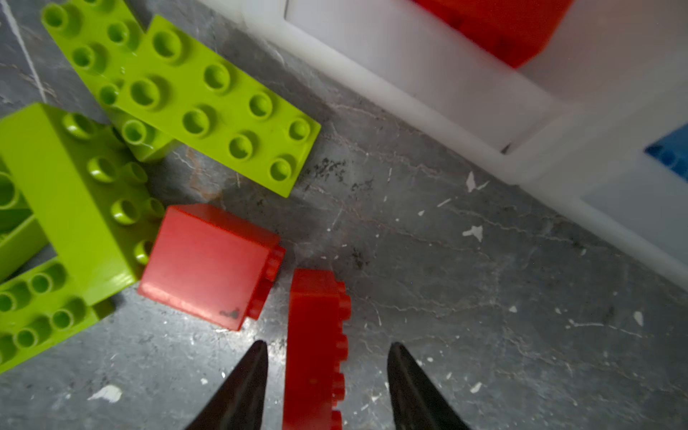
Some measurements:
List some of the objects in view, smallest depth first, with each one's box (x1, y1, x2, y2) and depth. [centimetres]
1. red toy brick: [413, 0, 573, 68]; 6.5 cm
2. green toy brick: [0, 104, 164, 305]; 8.3 cm
3. green toy brick: [115, 16, 320, 197]; 8.3 cm
4. red toy brick: [138, 204, 285, 330]; 8.7 cm
5. red toy brick: [283, 269, 351, 430]; 8.9 cm
6. green toy brick: [42, 0, 175, 162]; 9.9 cm

